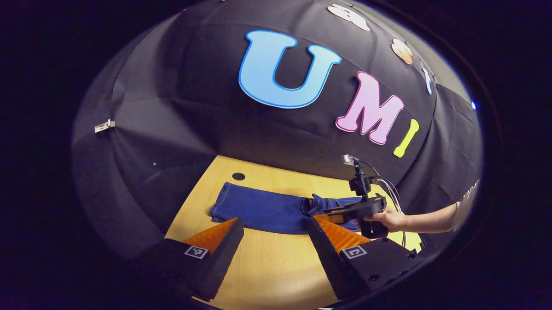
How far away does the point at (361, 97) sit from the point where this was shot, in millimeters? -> 418
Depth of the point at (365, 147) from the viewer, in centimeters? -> 57.0
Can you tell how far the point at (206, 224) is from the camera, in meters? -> 0.302
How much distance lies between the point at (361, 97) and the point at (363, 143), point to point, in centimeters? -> 24.6
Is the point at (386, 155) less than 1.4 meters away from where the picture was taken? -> yes
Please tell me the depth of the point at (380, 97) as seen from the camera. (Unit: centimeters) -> 40.5
